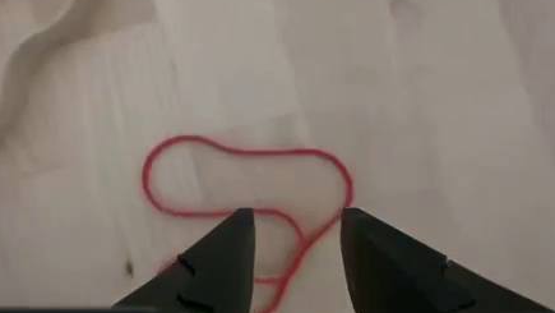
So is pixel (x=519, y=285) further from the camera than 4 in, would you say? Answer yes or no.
Yes

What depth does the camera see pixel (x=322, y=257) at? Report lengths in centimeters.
16.1 cm

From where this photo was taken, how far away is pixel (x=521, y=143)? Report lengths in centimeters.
17.3 cm

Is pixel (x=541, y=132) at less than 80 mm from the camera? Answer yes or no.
No

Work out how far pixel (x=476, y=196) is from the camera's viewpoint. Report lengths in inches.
6.7 in

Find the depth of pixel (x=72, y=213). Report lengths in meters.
0.154 m

